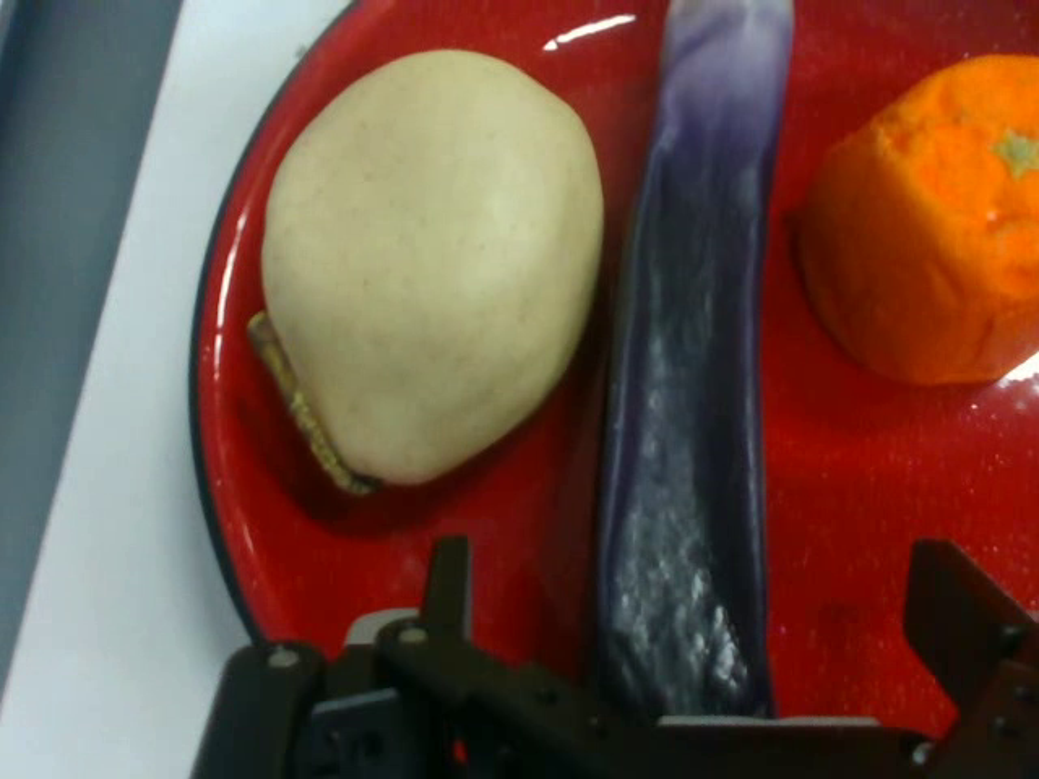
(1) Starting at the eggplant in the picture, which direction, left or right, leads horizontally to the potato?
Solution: Left
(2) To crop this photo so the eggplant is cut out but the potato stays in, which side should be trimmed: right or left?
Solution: Right
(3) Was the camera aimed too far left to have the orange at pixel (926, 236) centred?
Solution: Yes
